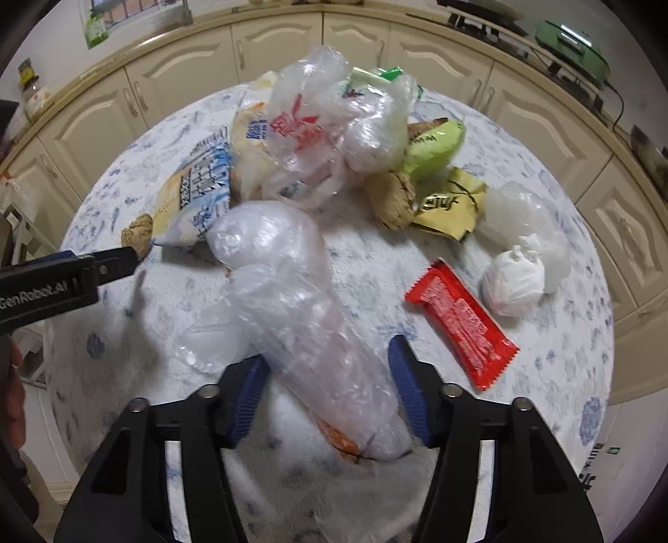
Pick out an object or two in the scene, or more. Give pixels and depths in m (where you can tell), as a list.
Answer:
- red wrapper [459, 322]: 0.117 m
- long clear plastic bag [301, 301]
- milk pouch [196, 196]: 0.120 m
- knotted white bag [514, 280]

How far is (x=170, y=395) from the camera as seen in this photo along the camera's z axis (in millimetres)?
102

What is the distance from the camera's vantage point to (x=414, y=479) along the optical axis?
3.49 inches

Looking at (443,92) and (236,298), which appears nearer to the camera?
(236,298)

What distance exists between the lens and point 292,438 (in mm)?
98

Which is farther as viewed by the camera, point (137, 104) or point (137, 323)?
point (137, 104)

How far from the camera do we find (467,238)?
5.98 inches

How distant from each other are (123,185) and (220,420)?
194 mm

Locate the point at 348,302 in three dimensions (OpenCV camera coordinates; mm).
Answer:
(10, 14, 131)

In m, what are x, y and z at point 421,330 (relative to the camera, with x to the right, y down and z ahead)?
(0.048, 0.029, 0.125)

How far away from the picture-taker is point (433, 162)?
13.8 cm

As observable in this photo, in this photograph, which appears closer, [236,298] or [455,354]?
[236,298]

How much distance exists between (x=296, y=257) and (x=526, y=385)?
0.485ft

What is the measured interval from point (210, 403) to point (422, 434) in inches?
2.70

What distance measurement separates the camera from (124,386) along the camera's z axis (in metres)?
0.101

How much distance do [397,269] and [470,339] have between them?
0.182 feet

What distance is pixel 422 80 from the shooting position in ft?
2.127

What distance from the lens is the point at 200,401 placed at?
69 millimetres
